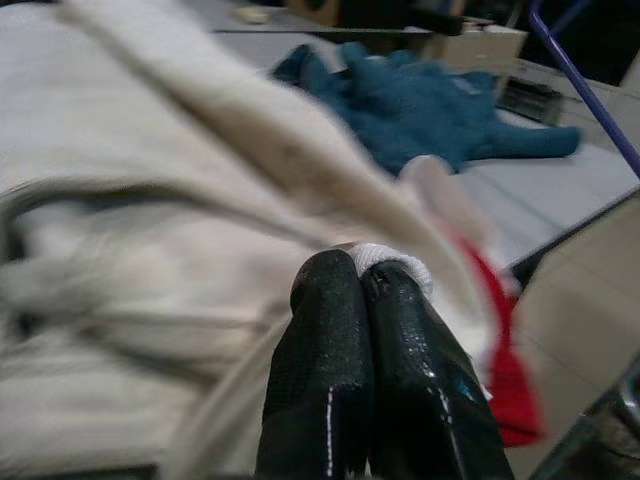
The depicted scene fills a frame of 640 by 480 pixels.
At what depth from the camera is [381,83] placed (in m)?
0.41

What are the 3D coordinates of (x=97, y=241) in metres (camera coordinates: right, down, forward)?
(-0.062, 0.000, 0.110)

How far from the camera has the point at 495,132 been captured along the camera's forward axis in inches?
16.68

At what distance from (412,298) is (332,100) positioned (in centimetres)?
36.3

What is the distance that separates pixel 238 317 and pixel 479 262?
128 millimetres

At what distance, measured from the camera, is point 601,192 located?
0.39 meters

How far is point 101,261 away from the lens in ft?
0.35

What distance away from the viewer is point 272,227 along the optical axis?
0.475 feet

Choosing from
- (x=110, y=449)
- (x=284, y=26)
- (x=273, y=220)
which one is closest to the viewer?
(x=110, y=449)

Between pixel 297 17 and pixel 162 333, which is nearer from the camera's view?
pixel 162 333

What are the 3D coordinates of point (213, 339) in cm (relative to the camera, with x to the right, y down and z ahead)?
(-3.0, 2.7, 11.3)

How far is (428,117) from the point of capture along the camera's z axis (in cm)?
36.4

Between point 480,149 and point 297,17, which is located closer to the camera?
point 480,149

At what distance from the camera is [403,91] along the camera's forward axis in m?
0.40

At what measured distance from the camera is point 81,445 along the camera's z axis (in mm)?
102

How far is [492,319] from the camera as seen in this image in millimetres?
175

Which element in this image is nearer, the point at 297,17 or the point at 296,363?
the point at 296,363

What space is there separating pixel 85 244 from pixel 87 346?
2.8 centimetres

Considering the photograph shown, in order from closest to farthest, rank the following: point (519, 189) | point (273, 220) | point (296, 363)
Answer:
point (296, 363) → point (273, 220) → point (519, 189)

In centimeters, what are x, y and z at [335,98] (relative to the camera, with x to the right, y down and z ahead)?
(1.3, -14.6, 40.9)

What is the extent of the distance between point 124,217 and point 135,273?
0.02m

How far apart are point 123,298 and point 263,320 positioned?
0.04 metres
